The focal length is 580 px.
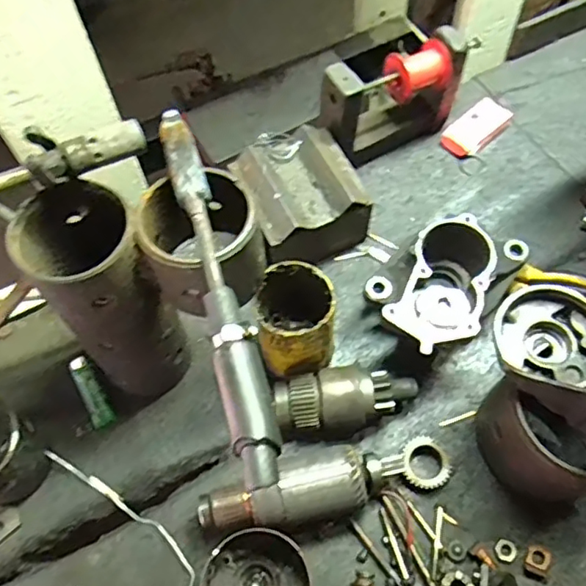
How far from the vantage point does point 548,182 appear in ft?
2.338

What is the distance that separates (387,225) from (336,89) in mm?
174

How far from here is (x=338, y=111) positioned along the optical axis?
62.5cm

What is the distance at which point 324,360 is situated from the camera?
1.902ft

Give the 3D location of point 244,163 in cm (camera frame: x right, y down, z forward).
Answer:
(-5.1, -13.8, 61.9)

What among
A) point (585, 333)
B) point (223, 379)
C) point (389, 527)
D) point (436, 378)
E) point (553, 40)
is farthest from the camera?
point (553, 40)

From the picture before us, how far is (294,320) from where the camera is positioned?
1.966 ft

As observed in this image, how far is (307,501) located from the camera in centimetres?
48.9

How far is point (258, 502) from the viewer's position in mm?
491

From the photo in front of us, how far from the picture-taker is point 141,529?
1.753 ft

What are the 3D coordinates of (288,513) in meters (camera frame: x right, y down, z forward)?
(-0.003, 0.189, 0.488)

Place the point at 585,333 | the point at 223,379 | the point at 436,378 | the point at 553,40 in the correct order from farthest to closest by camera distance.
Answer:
the point at 553,40 > the point at 436,378 > the point at 585,333 > the point at 223,379

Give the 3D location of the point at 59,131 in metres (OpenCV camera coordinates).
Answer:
(-0.274, -0.190, 0.685)

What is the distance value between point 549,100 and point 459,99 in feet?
0.398

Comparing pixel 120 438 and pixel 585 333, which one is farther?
pixel 120 438

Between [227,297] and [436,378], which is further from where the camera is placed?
[436,378]

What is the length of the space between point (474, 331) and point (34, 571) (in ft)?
1.539

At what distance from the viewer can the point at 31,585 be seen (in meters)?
0.512

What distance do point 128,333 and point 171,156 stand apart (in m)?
0.151

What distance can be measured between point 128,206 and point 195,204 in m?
0.054

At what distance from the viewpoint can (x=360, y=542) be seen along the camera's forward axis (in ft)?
1.729

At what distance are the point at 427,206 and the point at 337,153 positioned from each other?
13.8cm
